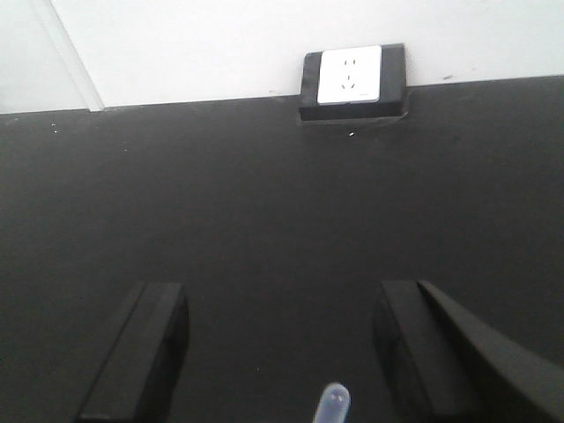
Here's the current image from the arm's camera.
- depth of the surface at (375,230)
Use mm. Tell me briefly.
- Approximately 436 mm.
- Which is more close to camera, the surface at (346,148) or the surface at (171,263)? Tell me briefly.
- The surface at (171,263).
- Tell me the distance between the camera and the surface at (203,157). Use mm. Tell me briefly.
- 619 mm from the camera.
- How far into the scene is the surface at (82,347), counting from the camera? Use mm. Answer in a sentence.
- It's 90 mm away.
- What distance separates the surface at (346,148) from the surface at (171,263)? Use mm. Tell me briefly.
- Estimated: 261 mm.
- Report the depth value at the surface at (198,338). Use mm. Answer in a sentence.
- I'd say 376 mm.
- What's the z-distance of the surface at (348,251) from the camera? Use mm. Tell me briefly.
- Around 421 mm.
